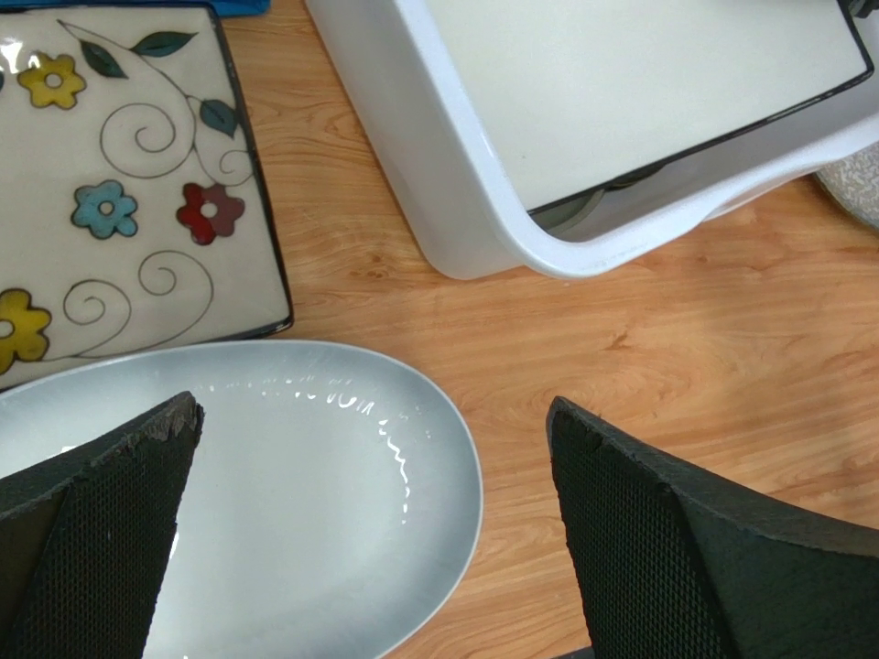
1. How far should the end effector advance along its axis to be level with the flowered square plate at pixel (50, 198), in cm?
19.0 cm
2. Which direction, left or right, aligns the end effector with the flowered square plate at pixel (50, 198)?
left
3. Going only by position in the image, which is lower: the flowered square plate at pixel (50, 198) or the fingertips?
the fingertips
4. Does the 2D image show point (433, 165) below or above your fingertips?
above
